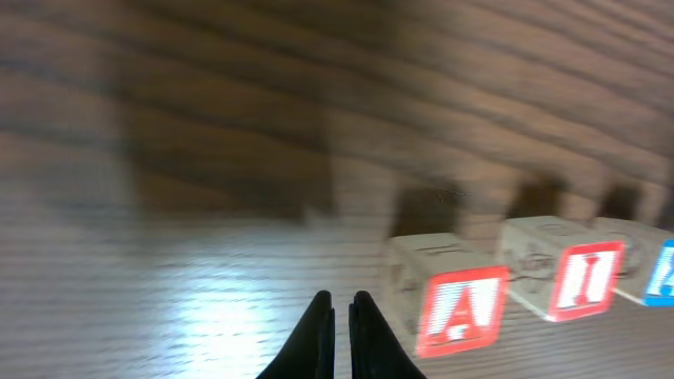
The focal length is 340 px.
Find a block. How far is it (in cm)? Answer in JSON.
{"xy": [445, 280], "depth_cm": 10.4}
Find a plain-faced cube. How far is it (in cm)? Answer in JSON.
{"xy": [647, 270], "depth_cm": 14.2}
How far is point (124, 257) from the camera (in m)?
0.101
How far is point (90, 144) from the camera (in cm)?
9.1
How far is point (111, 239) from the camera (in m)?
0.099
